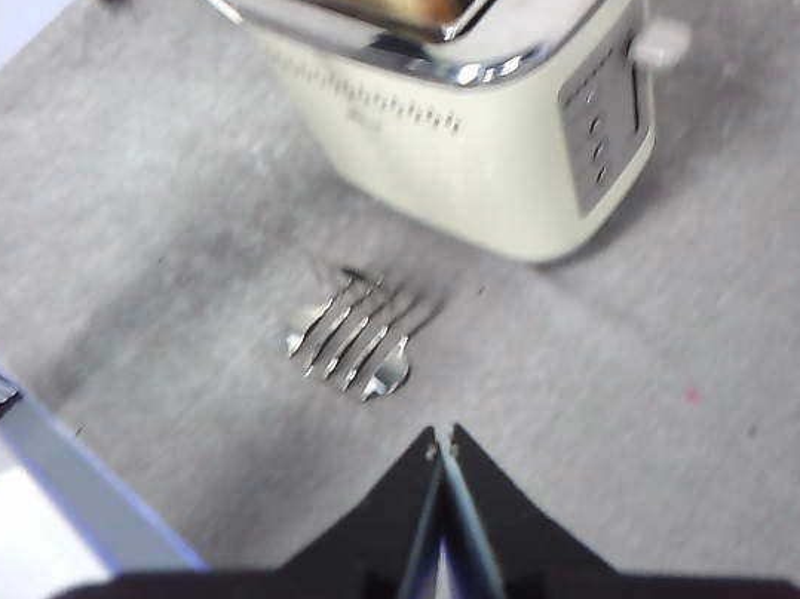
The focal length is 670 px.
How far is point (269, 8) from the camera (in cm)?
40.5
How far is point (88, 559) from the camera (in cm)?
46.2
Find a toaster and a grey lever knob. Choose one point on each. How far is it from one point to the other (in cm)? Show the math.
Toaster: at (496, 123), depth ~ 34.6 cm
Grey lever knob: at (664, 40), depth ~ 35.8 cm
Offset across the image ~ 10.2 cm
Depth offset = 35.8 - 34.6 = 1.2 cm
Straight-line distance = sqrt(offset across the image**2 + depth offset**2) = sqrt(10.2**2 + 1.2**2) = 10.3 cm
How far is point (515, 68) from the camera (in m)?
0.323
